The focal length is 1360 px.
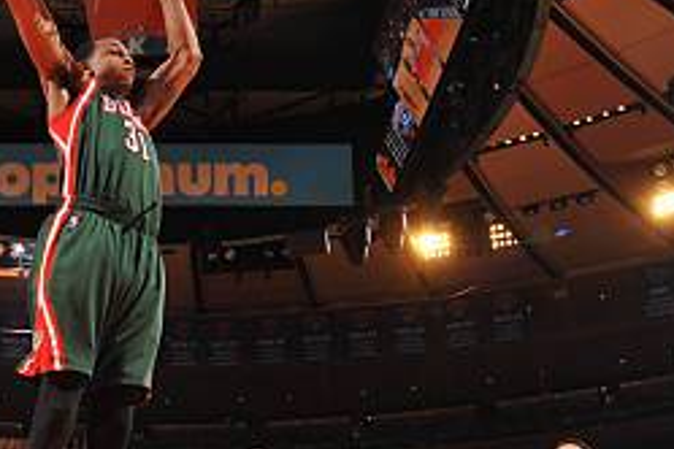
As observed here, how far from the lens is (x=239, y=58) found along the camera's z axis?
13071 millimetres

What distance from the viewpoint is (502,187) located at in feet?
71.1

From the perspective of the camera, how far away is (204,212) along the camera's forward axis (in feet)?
41.5

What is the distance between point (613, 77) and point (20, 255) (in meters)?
9.41

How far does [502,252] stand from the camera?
25336mm

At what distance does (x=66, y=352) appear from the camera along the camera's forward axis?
4201mm

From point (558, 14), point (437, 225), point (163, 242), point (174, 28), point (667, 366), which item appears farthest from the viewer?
point (667, 366)

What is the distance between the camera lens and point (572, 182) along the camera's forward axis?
21.8m

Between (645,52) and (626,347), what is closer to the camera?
(645,52)

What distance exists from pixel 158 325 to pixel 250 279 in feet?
73.5

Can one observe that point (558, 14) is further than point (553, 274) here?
No

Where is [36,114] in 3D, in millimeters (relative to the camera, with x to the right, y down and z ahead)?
(-2792, -1033, 12547)

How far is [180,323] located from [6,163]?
16.7 m

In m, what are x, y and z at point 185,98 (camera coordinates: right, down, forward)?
(-1.52, -1.26, 13.66)

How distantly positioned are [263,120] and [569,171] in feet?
30.7

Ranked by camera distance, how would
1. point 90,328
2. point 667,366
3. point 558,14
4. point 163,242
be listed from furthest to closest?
point 667,366 → point 558,14 → point 163,242 → point 90,328

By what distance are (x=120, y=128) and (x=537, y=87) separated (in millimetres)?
13727

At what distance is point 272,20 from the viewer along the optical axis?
1280 centimetres

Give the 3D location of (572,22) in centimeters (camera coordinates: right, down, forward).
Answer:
(258, -222, 1592)

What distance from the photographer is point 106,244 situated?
446cm

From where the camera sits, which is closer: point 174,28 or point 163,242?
point 174,28

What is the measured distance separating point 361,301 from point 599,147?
27.7ft

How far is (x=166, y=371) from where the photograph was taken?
2869 cm
